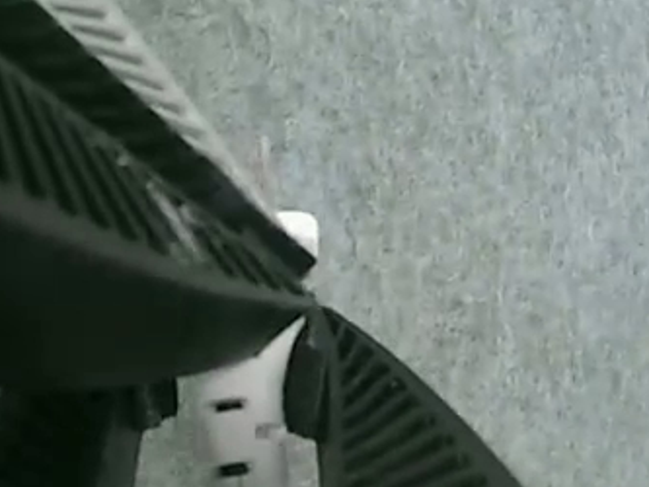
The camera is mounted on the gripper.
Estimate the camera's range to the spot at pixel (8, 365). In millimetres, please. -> 73 mm
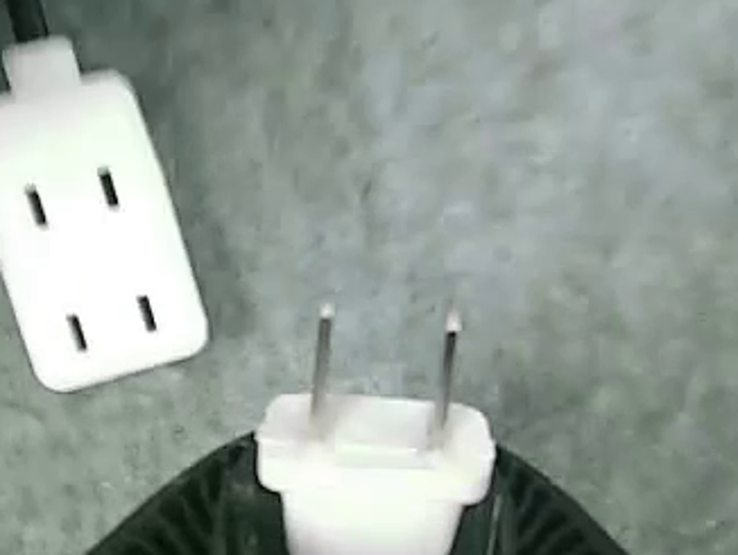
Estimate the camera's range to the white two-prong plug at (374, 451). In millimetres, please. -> 113 mm
